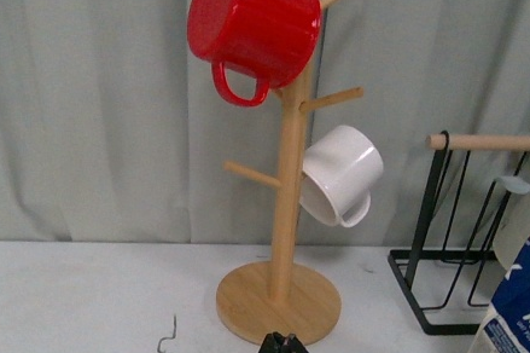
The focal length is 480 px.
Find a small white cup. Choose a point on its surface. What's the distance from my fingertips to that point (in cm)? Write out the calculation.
Where the fingertips would meet: at (270, 337), depth ≈ 10.2 cm
Small white cup: at (342, 165), depth ≈ 41.4 cm
Ahead = object depth − fingertip depth = 41.4 − 10.2 = 31.2 cm
Right of the fingertips ≈ 8.9 cm
Down from the fingertips ≈ -8.2 cm
Straight-line distance = √(ahead² + right² + down²) = √(31.2² + 8.9² + (-8.2)²) = 33.5 cm
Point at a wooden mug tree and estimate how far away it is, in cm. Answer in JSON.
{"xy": [272, 295], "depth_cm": 47.8}
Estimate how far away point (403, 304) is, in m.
0.506
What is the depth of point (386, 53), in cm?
43.3
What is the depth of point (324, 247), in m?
0.594
